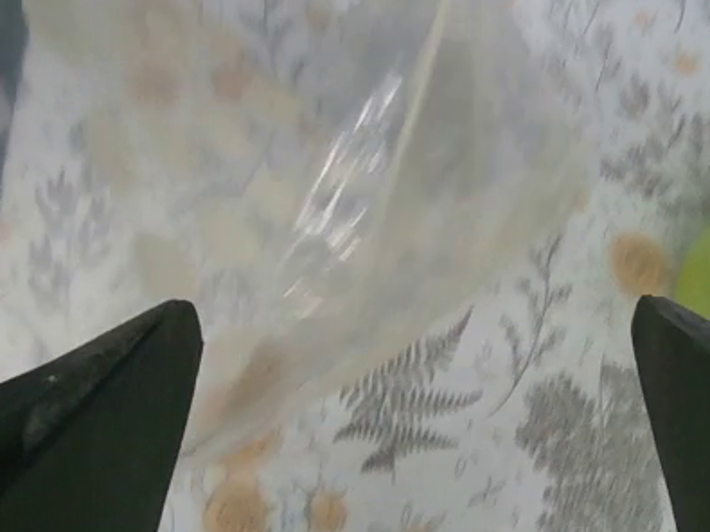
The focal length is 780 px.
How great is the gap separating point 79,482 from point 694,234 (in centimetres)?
42.5

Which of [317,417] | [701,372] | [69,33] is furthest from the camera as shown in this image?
[69,33]

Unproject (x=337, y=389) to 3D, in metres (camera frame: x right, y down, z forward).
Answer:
(-0.008, 0.058, 0.375)

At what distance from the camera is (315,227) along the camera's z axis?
39.6 centimetres

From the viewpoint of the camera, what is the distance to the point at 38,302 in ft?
1.174

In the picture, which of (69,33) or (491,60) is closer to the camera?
(69,33)

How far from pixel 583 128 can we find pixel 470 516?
0.235 meters

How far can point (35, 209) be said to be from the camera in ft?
1.214

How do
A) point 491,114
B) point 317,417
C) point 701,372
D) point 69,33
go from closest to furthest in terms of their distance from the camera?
point 701,372 < point 317,417 < point 69,33 < point 491,114

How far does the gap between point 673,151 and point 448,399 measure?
0.221 meters

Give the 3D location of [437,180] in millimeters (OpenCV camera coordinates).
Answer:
(46, -47, 422)

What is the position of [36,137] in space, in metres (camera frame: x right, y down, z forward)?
(-0.151, -0.062, 0.381)

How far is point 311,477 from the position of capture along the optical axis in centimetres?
36.0

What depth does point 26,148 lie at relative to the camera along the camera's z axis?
37.8 cm

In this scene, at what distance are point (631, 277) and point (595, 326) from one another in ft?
0.130

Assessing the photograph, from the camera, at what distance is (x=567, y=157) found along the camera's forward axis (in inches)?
17.66

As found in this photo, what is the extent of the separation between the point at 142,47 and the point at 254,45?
0.058 metres

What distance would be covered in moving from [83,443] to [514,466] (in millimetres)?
308

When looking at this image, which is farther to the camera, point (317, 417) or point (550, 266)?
point (550, 266)

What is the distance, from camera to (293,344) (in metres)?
0.375

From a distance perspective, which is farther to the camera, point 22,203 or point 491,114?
point 491,114

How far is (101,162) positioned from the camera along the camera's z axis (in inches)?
15.13

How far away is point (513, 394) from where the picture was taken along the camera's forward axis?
394 mm
